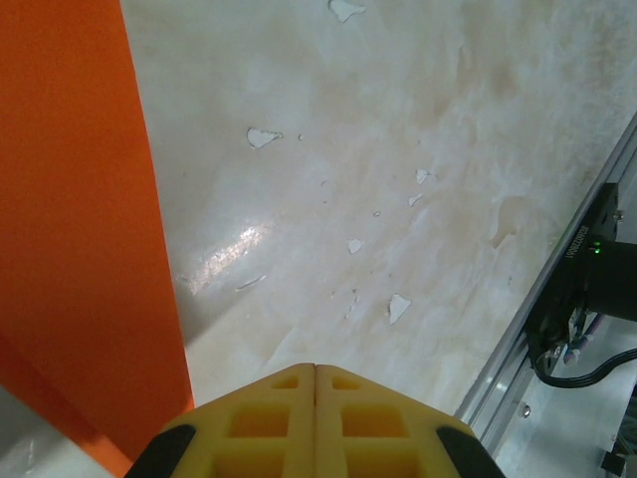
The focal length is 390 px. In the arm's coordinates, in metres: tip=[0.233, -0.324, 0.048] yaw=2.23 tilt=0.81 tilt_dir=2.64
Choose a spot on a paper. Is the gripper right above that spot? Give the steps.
Paper: at (80, 249)
Spot straight below the gripper: (240, 343)
Gap right in the image ≈ -0.041 m
Gap up in the image ≈ 0.035 m
Image right, in the arm's axes = (cos(yaw), sin(yaw)) = (cos(2.23), sin(2.23)) = (-0.612, 0.790)
Image up, in the arm's axes = (-sin(yaw), cos(yaw)) = (-0.790, -0.612)
Move = gap right × image right + gap up × image up = -0.041 × (-0.612, 0.790) + 0.035 × (-0.790, -0.612) = (-0.003, -0.054) m
New position = tip + move = (0.233, -0.324) + (-0.003, -0.054) = (0.230, -0.378) m
Length of the move = √((-0.003)² + (-0.054)²) = 0.054 m
Lined up (within 0.02 m)? 0.054 ≥ 0.02, so no
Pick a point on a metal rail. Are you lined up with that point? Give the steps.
Metal rail: at (507, 357)
Spot straight below the gripper: (240, 343)
Gap right in the image ≈ 0.210 m
Gap up in the image ≈ -0.072 m
Image right, in the arm's axes = (cos(yaw), sin(yaw)) = (cos(2.23), sin(2.23)) = (-0.612, 0.790)
Image up, in the arm's axes = (-sin(yaw), cos(yaw)) = (-0.790, -0.612)
Move = gap right × image right + gap up × image up = 0.210 × (-0.612, 0.790) + (-0.072) × (-0.790, -0.612) = (-0.072, 0.210) m
New position = tip + move = (0.233, -0.324) + (-0.072, 0.210) = (0.161, -0.114) m
Length of the move = √((-0.072)² + 0.210²) = 0.222 m
Lined up (within 0.02 m)? 0.222 ≥ 0.02, so no
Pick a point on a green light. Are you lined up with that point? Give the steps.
Green light: at (597, 251)
Spot straight below the gripper: (240, 343)
Gap right in the image ≈ 0.320 m
Gap up in the image ≈ -0.009 m (as if seen from straight overhead; perspective puts the point's pixel above the landing spot)
Image right, in the arm's axes = (cos(yaw), sin(yaw)) = (cos(2.23), sin(2.23)) = (-0.612, 0.790)
Image up, in the arm's axes = (-sin(yaw), cos(yaw)) = (-0.790, -0.612)
Move = gap right × image right + gap up × image up = 0.320 × (-0.612, 0.790) + (-0.009) × (-0.790, -0.612) = (-0.189, 0.258) m
New position = tip + move = (0.233, -0.324) + (-0.189, 0.258) = (0.044, -0.066) m
Length of the move = √((-0.189)² + 0.258²) = 0.320 m
Lined up (within 0.02 m)? 0.320 ≥ 0.02, so no
